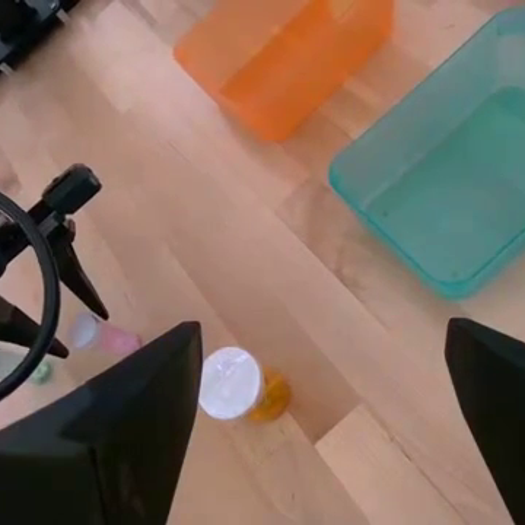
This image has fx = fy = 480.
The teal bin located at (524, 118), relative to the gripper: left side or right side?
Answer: Right.
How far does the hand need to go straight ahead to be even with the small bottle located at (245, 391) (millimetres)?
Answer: 153 mm.
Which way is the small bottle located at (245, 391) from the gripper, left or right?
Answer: Left.
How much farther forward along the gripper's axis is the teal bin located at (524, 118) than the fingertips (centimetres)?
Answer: 29.1 cm.
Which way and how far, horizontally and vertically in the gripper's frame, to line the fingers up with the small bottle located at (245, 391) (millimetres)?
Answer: Left by 35 mm and down by 125 mm.
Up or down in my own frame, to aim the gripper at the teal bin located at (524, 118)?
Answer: Up.
